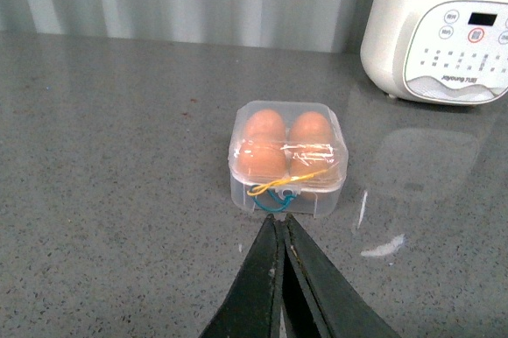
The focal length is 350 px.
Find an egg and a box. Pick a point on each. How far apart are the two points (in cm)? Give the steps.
Egg: pixel (265, 122), depth ≈ 32.5 cm
Box: pixel (289, 154), depth ≈ 29.5 cm
Difference in the image plane ≈ 3.5 cm
Depth difference = 32.5 − 29.5 = 3.0 cm
Distance = √(difference in the image plane² + depth difference²) = √(3.5² + 3.0²) = 4.6 cm
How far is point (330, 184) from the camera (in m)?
0.288
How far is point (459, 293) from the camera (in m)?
0.243
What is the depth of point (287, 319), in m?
0.083
